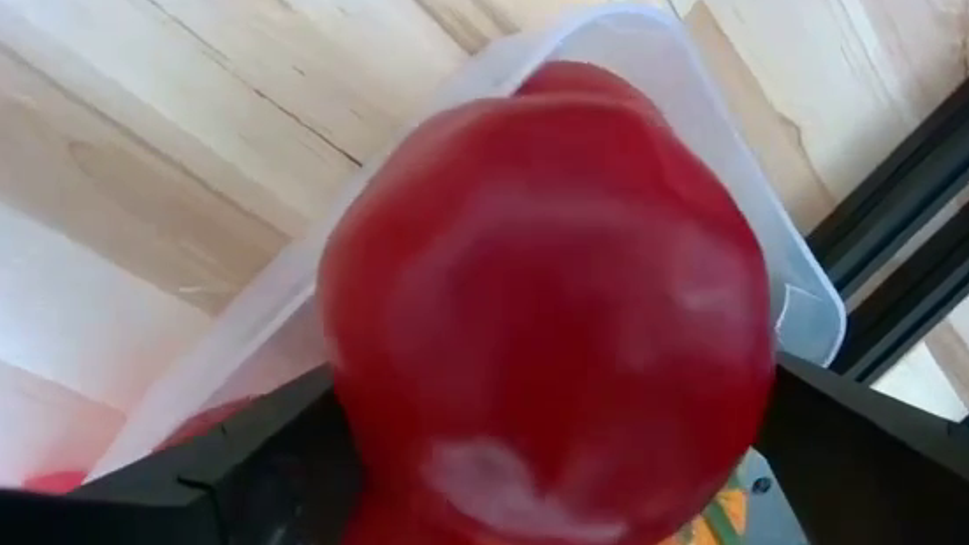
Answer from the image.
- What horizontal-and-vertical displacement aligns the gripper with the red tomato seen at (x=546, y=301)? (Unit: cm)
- Adjust 1 centimetre left and 3 centimetres up.
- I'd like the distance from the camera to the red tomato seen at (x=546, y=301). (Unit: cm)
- Close to 7 centimetres.
